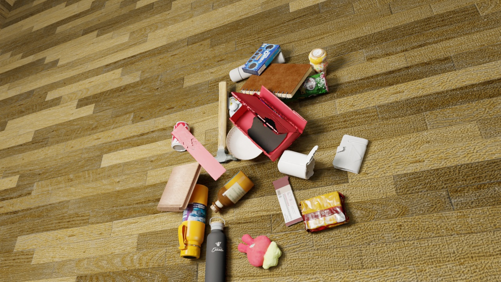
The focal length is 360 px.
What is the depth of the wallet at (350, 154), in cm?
110.2
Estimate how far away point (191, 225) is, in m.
1.134
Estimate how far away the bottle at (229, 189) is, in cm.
117.5
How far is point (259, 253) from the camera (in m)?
1.036
